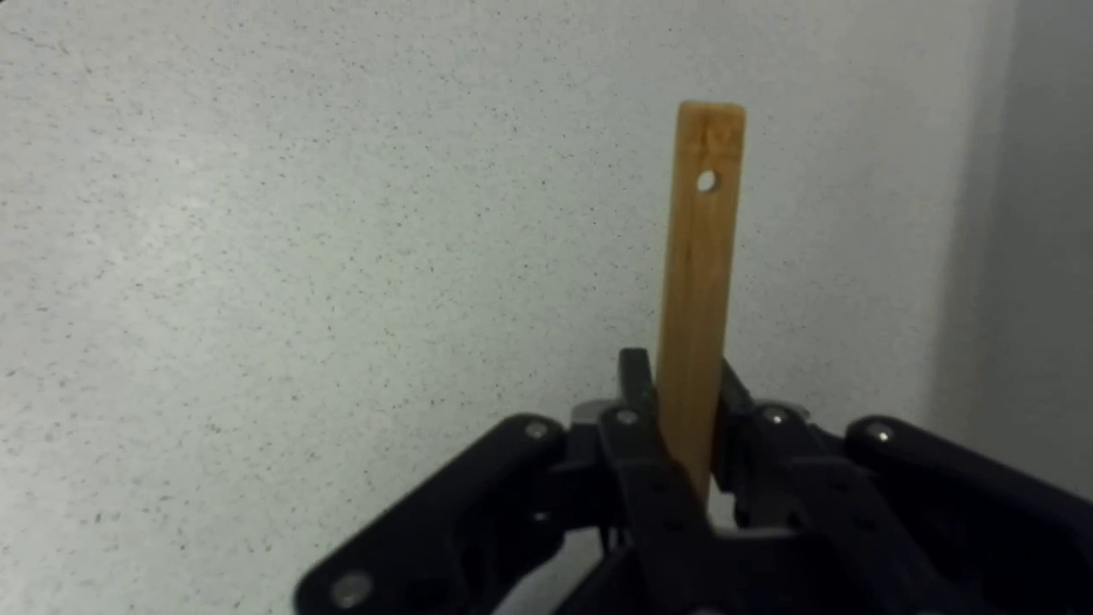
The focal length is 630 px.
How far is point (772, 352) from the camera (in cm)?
40.8
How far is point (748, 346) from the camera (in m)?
0.399
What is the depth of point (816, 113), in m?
0.494
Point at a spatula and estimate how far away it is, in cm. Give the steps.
Location: (702, 256)
Opposite edges: (663, 298), (727, 304)
Apparent size = √((727 − 663)² + (304 − 298)²) = 64 px
Actual size ≈ 1.4 cm
Depth = focal length × actual size ÷ apparent size = 630 × 1.4 ÷ 64 = 13.8 cm
